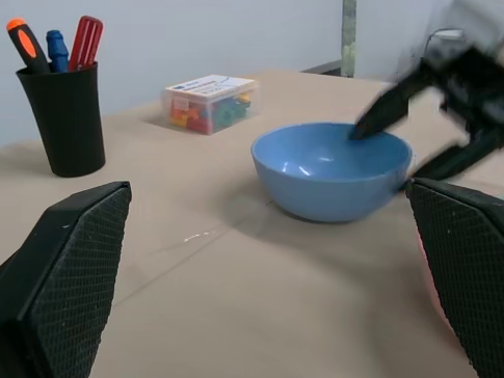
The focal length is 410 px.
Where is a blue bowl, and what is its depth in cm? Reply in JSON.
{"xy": [330, 167], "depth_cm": 40.7}
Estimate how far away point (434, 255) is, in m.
0.090
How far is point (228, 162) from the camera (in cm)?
48.1
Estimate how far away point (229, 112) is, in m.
0.619
